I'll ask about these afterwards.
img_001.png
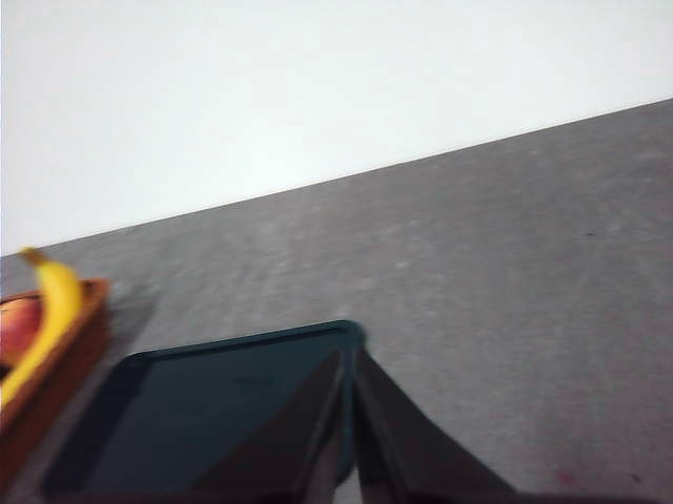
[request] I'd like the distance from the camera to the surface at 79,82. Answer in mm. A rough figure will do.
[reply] 695
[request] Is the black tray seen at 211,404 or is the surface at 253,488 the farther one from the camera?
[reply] black tray seen at 211,404
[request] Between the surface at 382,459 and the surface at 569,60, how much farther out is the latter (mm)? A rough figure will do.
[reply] 556
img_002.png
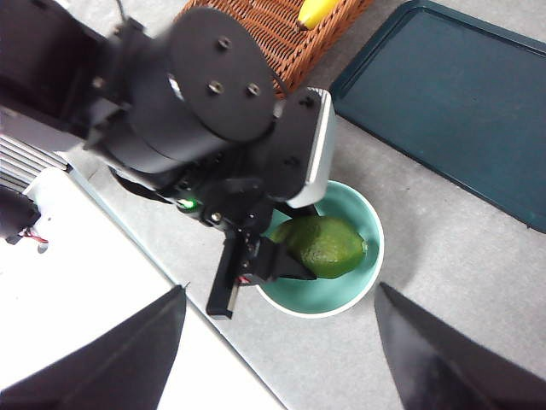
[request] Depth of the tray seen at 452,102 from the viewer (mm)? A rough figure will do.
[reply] 385
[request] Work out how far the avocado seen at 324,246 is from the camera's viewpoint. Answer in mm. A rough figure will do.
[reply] 301
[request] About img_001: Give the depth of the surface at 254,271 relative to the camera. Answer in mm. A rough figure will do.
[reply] 582
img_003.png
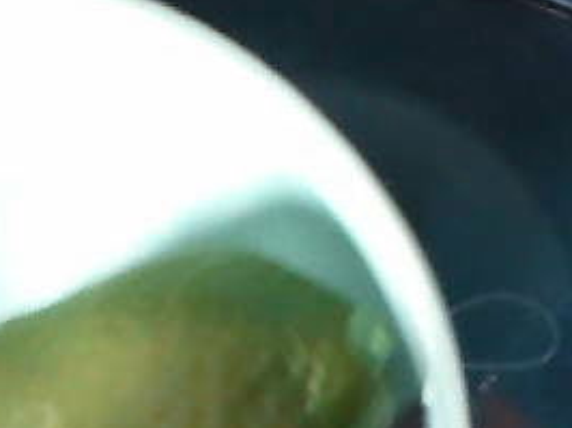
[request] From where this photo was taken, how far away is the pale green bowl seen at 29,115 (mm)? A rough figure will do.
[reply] 149
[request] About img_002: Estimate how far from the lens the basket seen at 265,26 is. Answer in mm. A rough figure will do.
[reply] 496
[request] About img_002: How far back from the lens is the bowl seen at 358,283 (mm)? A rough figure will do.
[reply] 323
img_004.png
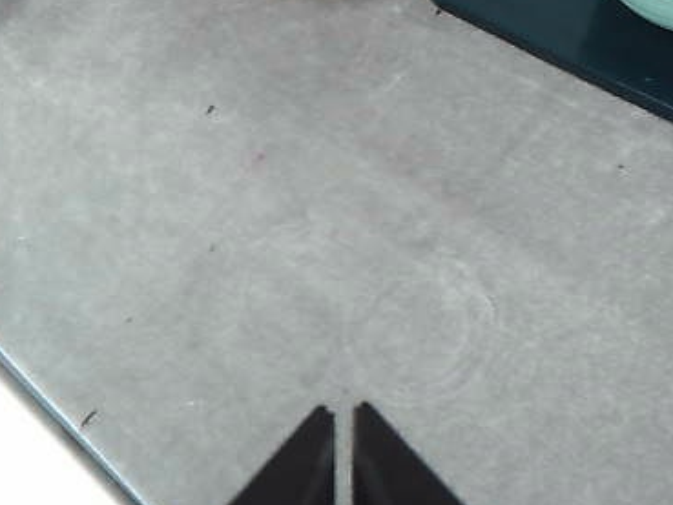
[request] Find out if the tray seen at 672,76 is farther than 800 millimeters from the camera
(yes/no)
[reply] No
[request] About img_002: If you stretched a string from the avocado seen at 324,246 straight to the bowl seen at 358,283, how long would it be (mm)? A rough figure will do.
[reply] 51
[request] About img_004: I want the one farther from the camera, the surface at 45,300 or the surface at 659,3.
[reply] surface at 45,300
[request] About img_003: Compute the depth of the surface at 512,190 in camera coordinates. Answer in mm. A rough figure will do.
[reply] 153
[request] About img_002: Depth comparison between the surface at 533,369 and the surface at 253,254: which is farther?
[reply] surface at 533,369
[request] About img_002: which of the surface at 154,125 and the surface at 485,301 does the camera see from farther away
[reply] surface at 485,301
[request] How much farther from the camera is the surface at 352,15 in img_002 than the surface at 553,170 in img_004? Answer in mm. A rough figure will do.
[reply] 99
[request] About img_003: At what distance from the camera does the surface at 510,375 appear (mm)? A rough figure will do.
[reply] 154
